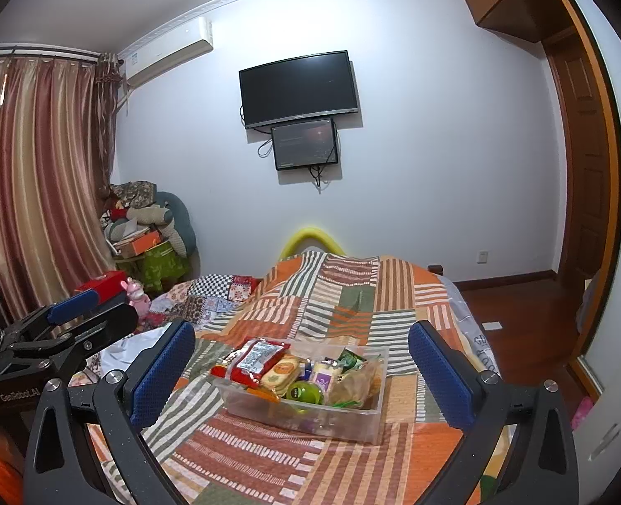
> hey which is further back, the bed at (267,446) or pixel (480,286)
Pixel (480,286)
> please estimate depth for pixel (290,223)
Approx. 1.71 m
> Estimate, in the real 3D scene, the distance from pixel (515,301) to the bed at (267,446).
Approx. 1.89 m
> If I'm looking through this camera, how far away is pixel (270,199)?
Approx. 1.67 m
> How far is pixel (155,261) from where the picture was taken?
Approx. 1.49 m
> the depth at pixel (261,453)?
Approx. 0.27 m
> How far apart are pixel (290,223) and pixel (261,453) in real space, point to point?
Approx. 1.51 m
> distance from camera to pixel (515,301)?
Approx. 1.38 m
